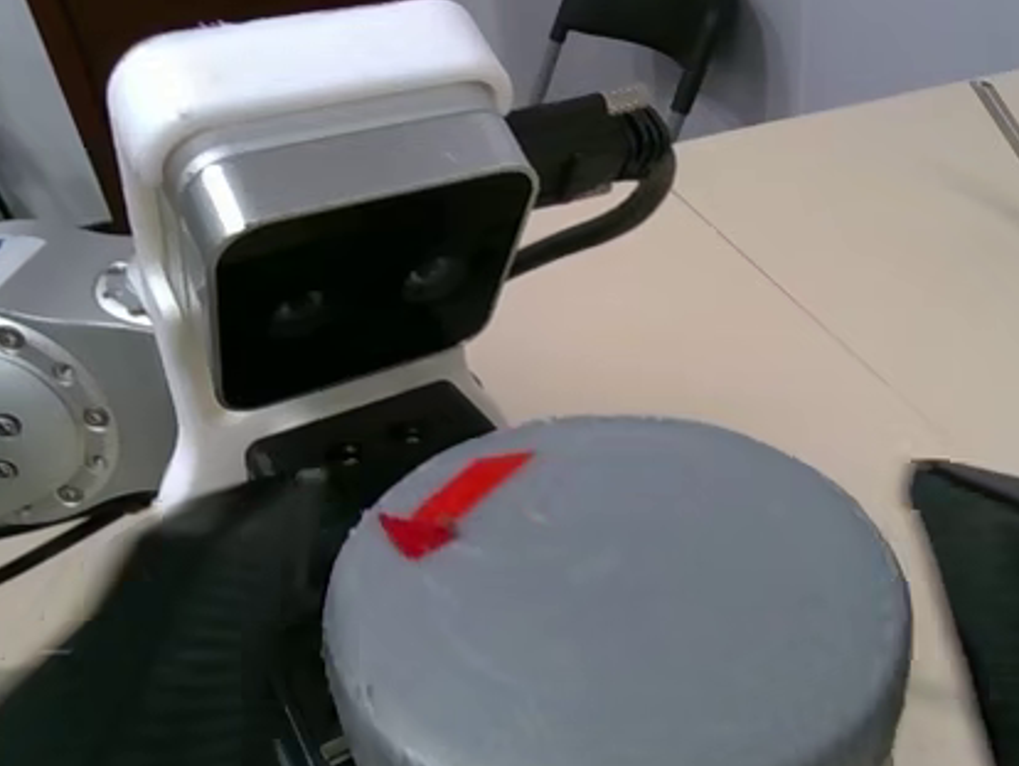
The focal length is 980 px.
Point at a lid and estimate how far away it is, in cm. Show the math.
Position in the image: (619, 619)
Opposite edges: (328, 655), (907, 655)
Apparent size = 907 - 328 = 579 px
Actual size: about 4.3 cm
Distance from the camera = focal length * actual size / apparent size = 980 * 4.3 / 579 = 7.3 cm
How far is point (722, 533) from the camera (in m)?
0.080
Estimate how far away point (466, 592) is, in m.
0.077
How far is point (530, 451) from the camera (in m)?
0.089
